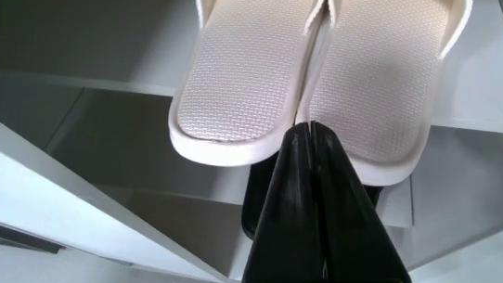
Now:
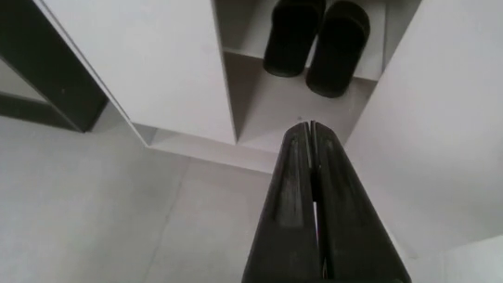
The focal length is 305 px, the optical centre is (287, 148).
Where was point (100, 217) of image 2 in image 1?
out of view
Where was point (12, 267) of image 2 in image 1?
out of view
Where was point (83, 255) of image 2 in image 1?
out of view
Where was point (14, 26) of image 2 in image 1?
out of view
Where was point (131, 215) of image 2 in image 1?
out of view
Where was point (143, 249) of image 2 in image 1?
out of view
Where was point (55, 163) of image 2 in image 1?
[24, 280]
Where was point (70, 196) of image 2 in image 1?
out of view
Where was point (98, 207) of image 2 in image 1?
out of view
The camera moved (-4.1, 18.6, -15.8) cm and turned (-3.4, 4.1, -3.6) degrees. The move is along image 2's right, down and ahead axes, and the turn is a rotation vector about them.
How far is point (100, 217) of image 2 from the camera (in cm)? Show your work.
Same point in image 1: out of view, so can't triangulate
Depth by eye ≈ 78.2 cm
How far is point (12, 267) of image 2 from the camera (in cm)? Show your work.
Same point in image 1: out of view, so can't triangulate
Depth by eye ≈ 72.2 cm
